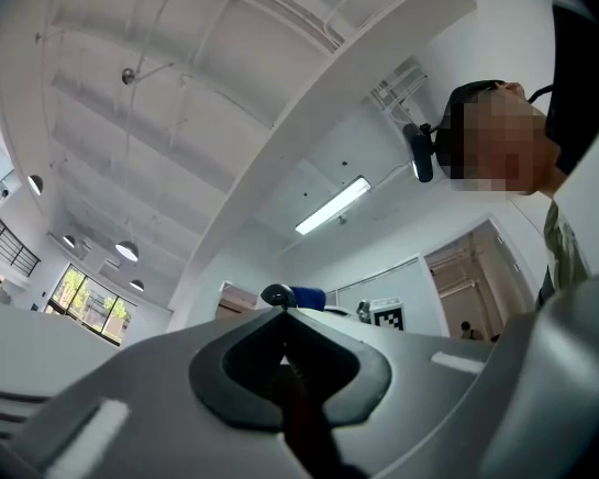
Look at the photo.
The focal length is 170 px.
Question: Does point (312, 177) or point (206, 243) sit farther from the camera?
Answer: Of point (312, 177) and point (206, 243), the one with the larger depth is point (312, 177).

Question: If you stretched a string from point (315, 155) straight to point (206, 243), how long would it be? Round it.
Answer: The straight-line distance between point (315, 155) and point (206, 243) is 1.9 m.

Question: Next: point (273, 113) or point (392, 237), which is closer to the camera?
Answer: Between point (273, 113) and point (392, 237), the one that comes first in depth is point (273, 113).

